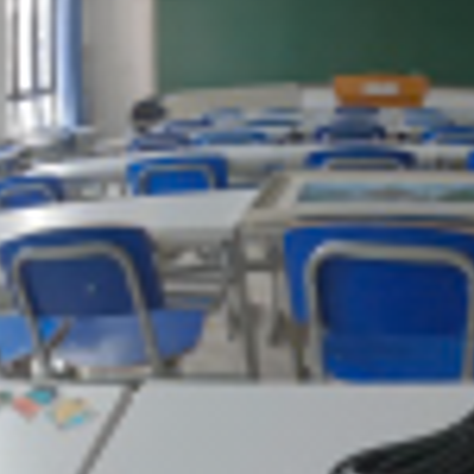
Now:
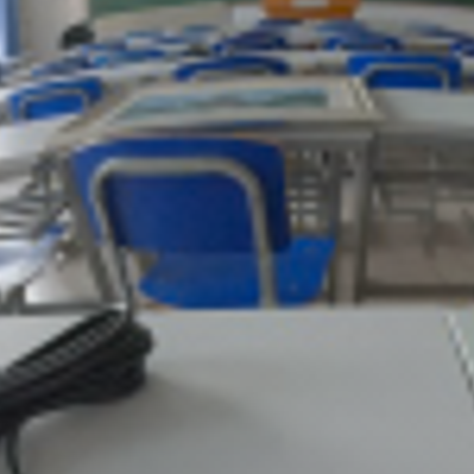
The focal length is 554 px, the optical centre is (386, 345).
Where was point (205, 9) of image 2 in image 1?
[277, 91]
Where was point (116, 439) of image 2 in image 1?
out of view
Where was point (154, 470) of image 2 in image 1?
out of view
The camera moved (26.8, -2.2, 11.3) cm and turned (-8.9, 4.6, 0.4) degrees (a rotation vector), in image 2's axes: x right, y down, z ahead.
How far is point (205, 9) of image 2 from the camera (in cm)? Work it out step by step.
In image 1: (277, 91)
Lens distortion: too large to triangulate
Estimated depth ≈ 551.6 cm
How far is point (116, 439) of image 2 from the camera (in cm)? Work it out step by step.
In image 1: out of view, so can't triangulate
Estimated depth ≈ 30.9 cm
